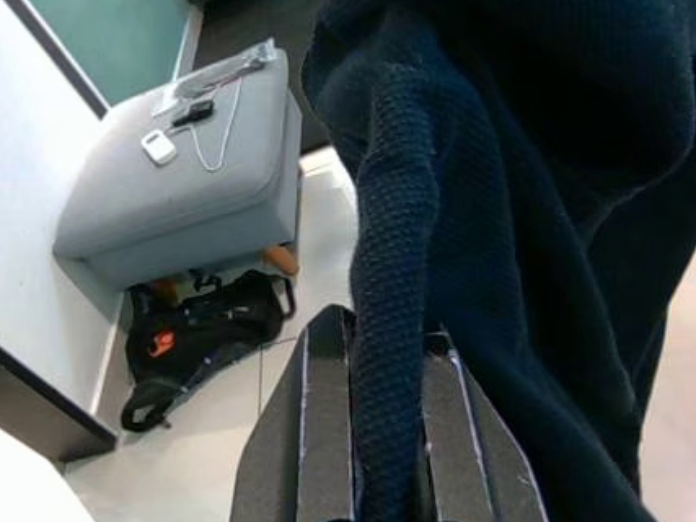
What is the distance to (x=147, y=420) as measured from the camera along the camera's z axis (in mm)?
1231

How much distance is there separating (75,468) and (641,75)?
1.357 m

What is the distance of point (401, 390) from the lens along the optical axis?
0.074 m

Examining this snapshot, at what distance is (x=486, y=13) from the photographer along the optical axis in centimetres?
9.5

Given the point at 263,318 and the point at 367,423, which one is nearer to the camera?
the point at 367,423

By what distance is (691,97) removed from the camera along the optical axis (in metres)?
0.110

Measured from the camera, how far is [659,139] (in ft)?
0.363

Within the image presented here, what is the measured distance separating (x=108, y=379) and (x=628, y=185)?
127.6 cm

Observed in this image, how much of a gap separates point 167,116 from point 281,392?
1353 mm

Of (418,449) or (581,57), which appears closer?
(418,449)

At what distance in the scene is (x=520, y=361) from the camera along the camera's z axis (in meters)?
0.107

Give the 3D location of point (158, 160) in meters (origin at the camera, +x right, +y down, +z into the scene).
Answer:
(-0.362, -0.191, 1.230)

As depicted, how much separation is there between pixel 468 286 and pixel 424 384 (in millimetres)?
27

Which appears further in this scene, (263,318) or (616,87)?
(263,318)

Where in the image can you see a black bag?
(193,336)

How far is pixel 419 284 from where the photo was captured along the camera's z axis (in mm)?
79

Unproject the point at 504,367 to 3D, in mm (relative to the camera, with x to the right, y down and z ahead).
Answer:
(23, 16, 101)

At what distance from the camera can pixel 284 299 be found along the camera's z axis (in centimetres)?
131.0
